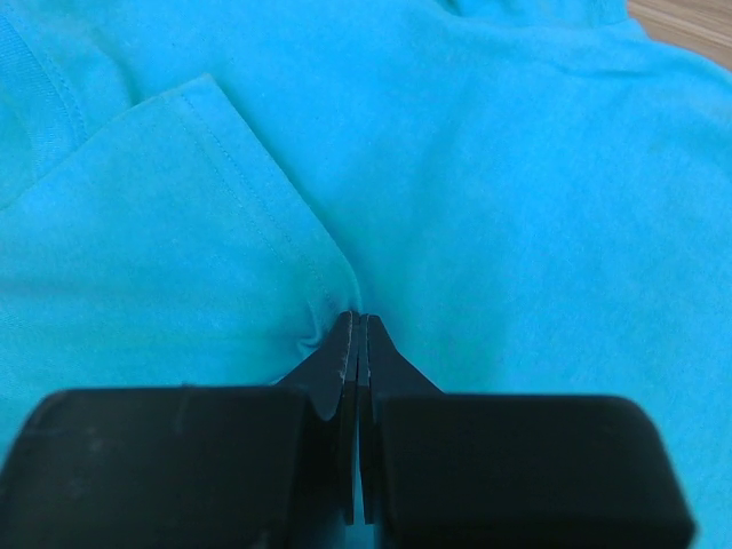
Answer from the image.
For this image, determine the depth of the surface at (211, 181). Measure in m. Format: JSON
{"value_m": 0.159}

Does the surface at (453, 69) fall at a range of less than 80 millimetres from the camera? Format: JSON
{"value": false}

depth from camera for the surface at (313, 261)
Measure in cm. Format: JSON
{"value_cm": 15.3}

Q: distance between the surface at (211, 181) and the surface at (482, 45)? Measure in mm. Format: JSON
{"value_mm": 114}

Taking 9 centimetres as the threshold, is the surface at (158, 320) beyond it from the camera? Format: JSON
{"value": true}

